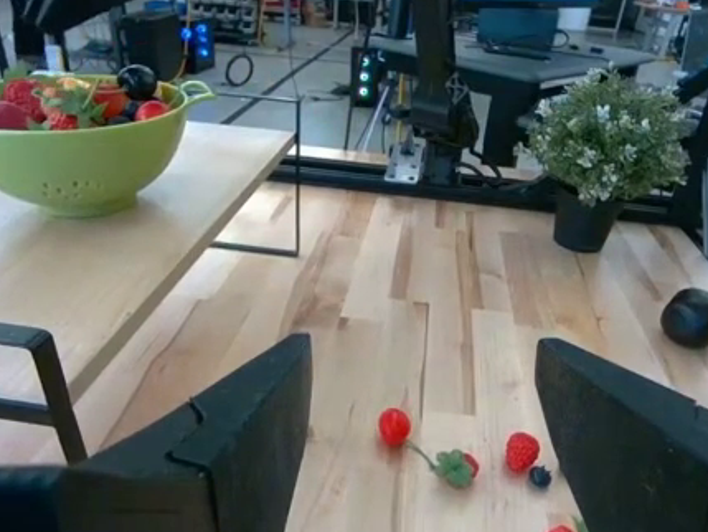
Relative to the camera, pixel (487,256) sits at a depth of 52.8 centimeters.
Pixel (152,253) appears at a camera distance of 33.1 centimeters.
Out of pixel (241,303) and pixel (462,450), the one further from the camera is pixel (241,303).
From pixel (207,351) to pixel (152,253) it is 10.9 centimeters.
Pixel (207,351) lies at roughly 41.2 centimeters from the camera.
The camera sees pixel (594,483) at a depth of 8.3 centimeters.
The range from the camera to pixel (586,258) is 53.9 centimeters.
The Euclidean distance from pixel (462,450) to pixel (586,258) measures 28.6 centimeters.
